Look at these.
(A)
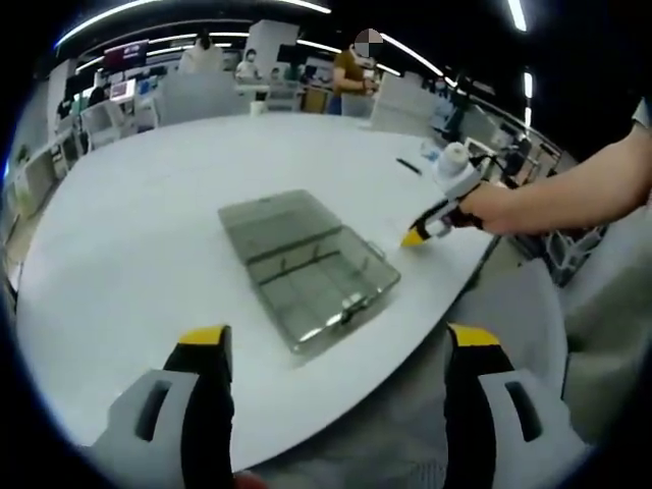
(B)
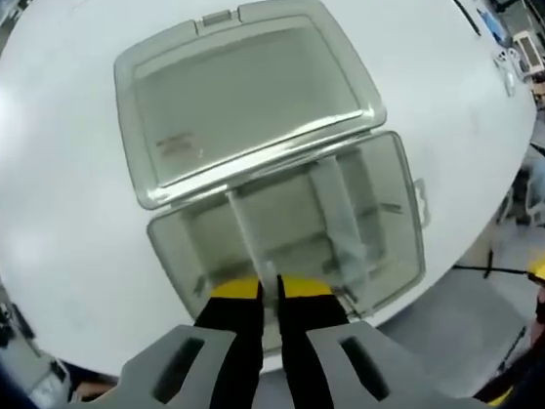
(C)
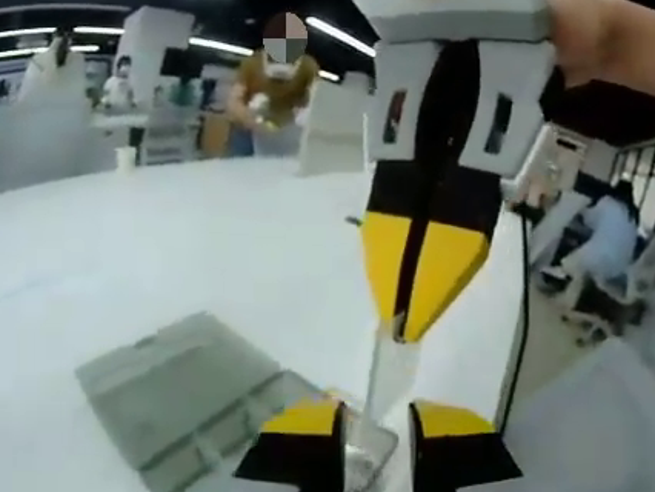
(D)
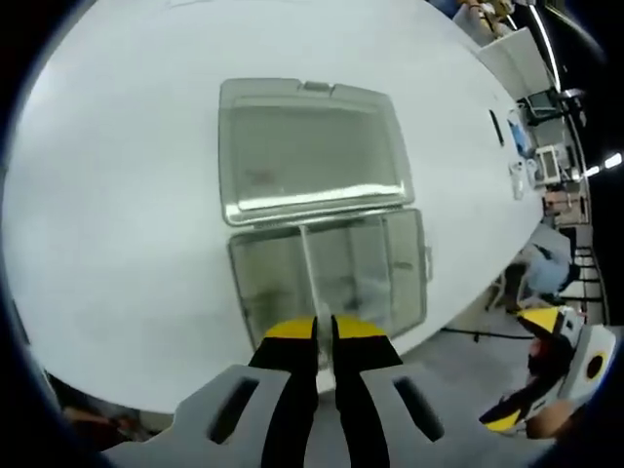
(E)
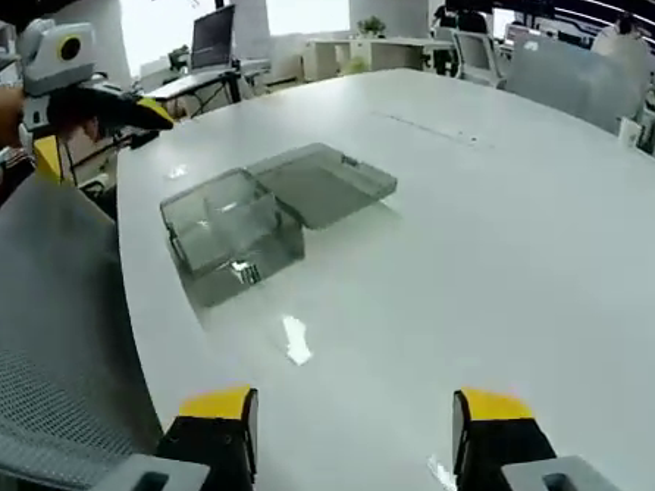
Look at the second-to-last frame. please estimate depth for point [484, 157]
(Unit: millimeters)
The distance between the lens and point [484, 157] is 334mm.
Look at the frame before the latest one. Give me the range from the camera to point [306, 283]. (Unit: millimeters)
The distance between the lens and point [306, 283] is 183mm.
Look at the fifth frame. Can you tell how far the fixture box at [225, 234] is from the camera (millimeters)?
The camera is separated from the fixture box at [225, 234] by 291mm.
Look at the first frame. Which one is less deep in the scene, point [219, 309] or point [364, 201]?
In the depth comparison of point [219, 309] and point [364, 201], the closer one is point [219, 309].
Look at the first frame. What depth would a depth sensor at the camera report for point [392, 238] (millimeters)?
The distance from the camera to point [392, 238] is 405mm.
